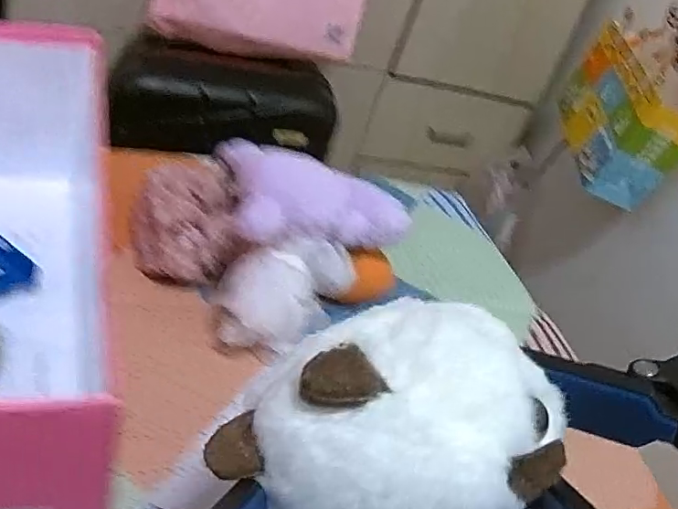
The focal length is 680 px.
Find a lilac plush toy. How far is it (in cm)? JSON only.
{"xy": [290, 193], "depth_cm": 34.7}
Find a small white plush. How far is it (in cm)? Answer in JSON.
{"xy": [412, 424], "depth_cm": 13.1}
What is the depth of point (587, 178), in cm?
102.1
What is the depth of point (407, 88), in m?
1.232
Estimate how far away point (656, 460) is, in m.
1.114
